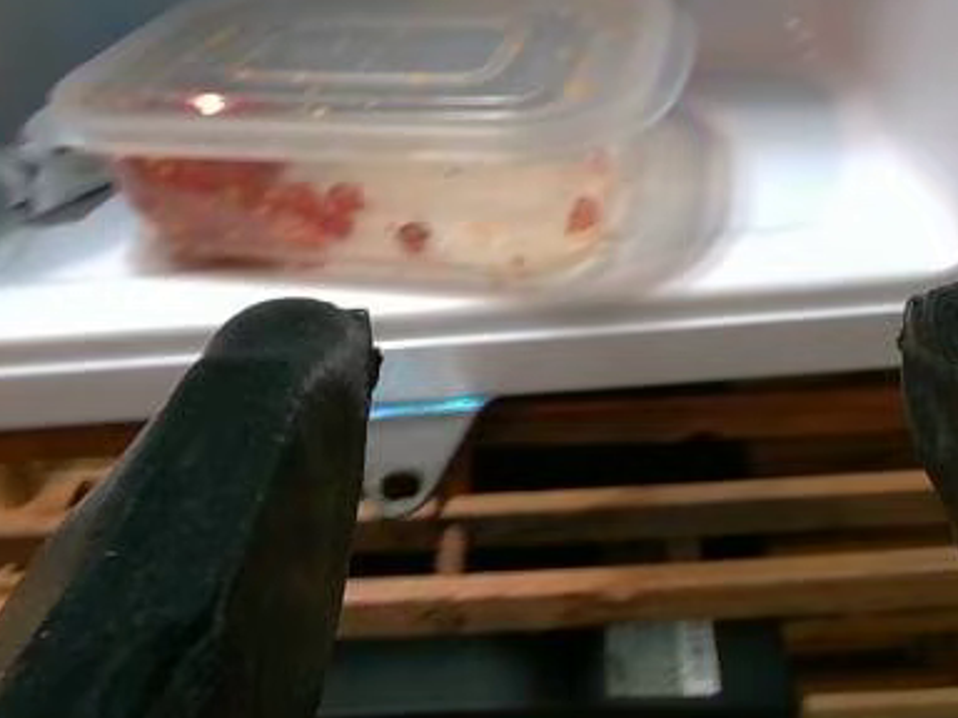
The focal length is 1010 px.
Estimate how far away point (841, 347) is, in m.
0.299
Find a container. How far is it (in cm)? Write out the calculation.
Location: (340, 76)
Edges: (82, 142), (658, 123)
Span in pixels = √((658 − 82)² + (142 − 123)²) = 576 px
Actual span ≈ 17.9 cm
Distance = focal length × actual span ÷ span in pixels = 1010 × 17.9 ÷ 576 = 31.4 cm
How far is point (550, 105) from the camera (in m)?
0.307
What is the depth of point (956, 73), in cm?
28.8
